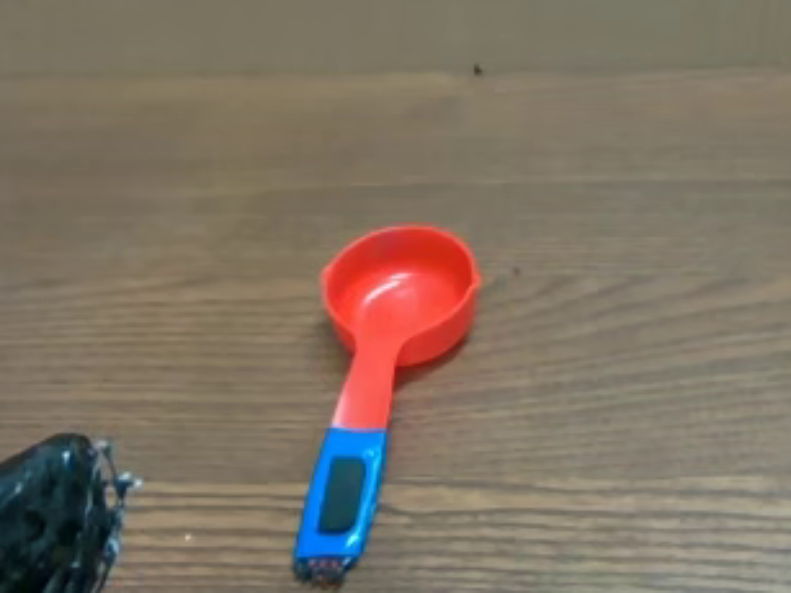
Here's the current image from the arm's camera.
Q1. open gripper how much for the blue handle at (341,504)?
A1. Something like 2.3 cm.

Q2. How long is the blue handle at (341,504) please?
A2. Somewhere around 4.8 cm.

